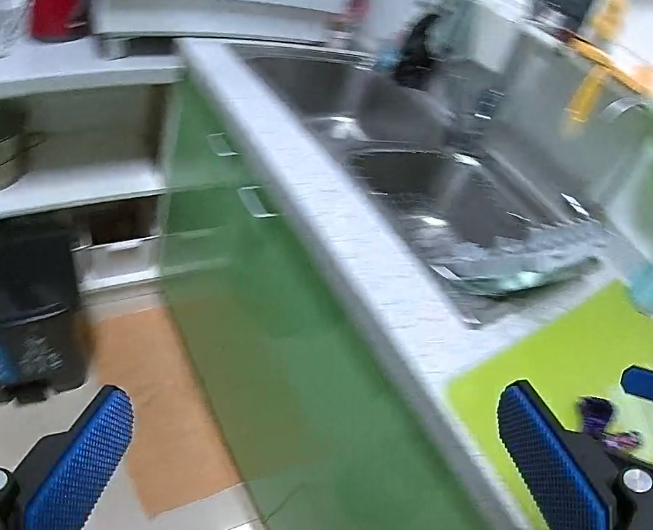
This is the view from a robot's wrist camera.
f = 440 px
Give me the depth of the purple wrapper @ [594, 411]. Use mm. Relative to the camera, the purple wrapper @ [594, 411] sits at a depth of 381 millimeters.
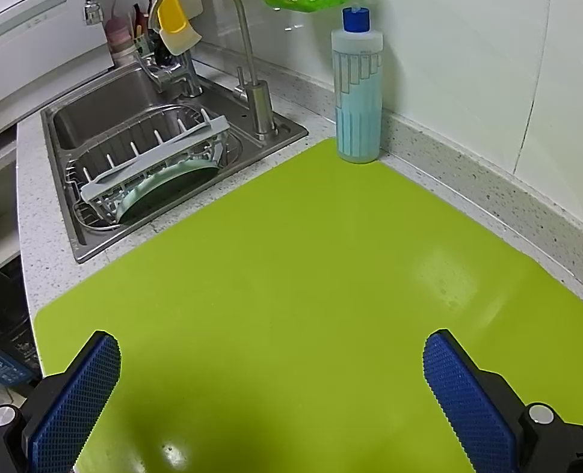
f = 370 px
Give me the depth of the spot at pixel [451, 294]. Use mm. Relative to the camera, the spot at pixel [451, 294] sits at a depth of 349 millimeters.
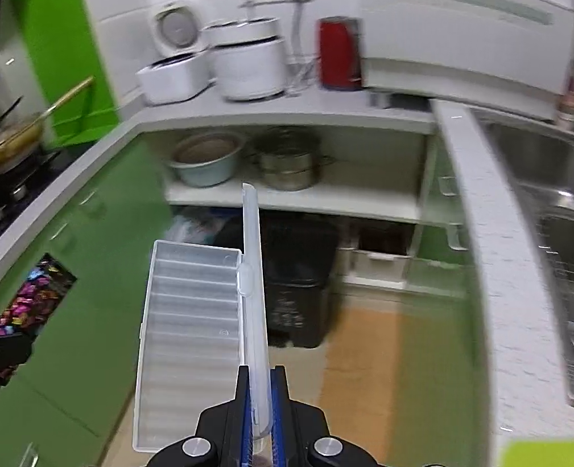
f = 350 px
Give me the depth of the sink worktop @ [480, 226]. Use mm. Relative to the camera, the sink worktop @ [480, 226] sits at a depth of 427 millimeters.
